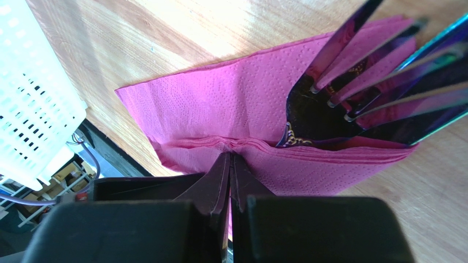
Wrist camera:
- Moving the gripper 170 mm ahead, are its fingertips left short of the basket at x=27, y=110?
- no
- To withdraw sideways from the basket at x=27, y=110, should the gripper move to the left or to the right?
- right
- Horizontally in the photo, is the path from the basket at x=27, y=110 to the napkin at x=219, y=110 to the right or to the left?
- right
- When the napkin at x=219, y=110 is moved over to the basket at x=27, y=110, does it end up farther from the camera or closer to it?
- farther
